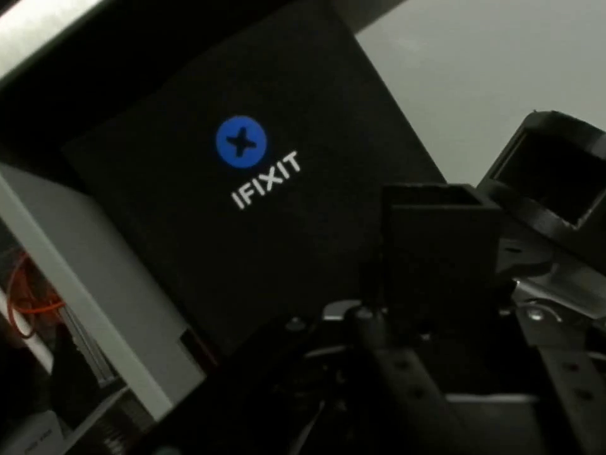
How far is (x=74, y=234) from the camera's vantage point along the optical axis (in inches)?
8.47

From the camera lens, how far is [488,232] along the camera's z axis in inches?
5.07

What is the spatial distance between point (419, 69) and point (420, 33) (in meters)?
0.01

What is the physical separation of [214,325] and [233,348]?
1.5 centimetres

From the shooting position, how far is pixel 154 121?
199mm

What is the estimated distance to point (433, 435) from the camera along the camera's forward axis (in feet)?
0.24

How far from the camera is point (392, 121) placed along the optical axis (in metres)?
0.20

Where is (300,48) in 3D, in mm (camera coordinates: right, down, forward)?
(-1, -72, 188)

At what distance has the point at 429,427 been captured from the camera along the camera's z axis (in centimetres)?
7.6

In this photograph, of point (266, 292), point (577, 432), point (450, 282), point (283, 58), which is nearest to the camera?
point (577, 432)

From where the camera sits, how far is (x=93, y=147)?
8.05 inches

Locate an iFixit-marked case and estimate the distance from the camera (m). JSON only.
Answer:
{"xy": [288, 202], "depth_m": 0.201}

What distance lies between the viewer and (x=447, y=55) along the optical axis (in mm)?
205

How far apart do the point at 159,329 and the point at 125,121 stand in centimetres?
9.7

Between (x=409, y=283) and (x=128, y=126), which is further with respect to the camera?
(x=128, y=126)

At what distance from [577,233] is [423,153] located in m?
0.07

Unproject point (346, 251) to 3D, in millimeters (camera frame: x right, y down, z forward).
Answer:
(20, 11, 205)

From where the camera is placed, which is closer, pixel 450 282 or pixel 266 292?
pixel 450 282
